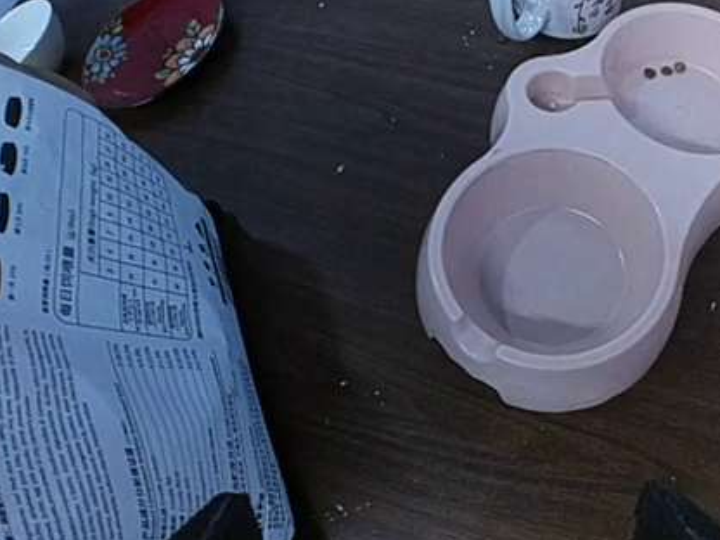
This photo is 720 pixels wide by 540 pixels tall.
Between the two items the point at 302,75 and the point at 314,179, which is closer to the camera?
the point at 314,179

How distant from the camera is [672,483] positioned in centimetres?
28.1

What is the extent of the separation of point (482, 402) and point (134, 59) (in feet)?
1.45

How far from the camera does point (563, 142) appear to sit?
31.9 centimetres

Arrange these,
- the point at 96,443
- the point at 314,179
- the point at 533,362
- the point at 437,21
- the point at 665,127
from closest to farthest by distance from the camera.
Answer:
the point at 96,443
the point at 533,362
the point at 665,127
the point at 314,179
the point at 437,21

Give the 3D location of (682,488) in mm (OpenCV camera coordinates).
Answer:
(175, 127, 278)

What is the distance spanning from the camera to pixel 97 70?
518mm

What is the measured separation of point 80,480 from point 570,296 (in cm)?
27.5

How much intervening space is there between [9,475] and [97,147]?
0.17m

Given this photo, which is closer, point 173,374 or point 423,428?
point 173,374

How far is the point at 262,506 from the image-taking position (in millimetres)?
283

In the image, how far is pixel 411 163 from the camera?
1.312 ft

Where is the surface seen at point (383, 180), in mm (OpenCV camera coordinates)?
(16, -61, 400)

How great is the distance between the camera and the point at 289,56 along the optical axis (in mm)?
471

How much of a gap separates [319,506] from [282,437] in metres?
0.05

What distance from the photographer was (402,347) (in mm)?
354

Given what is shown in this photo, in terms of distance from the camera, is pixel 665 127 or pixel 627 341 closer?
pixel 627 341

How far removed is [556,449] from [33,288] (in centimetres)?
27.6

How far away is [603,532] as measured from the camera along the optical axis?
0.928ft

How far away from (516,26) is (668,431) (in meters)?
0.28

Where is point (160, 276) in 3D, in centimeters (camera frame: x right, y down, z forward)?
(-10.3, 0.4, 29.1)

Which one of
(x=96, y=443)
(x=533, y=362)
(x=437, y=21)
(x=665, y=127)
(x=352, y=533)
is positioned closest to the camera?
(x=96, y=443)

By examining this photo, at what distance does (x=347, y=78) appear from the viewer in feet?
1.46
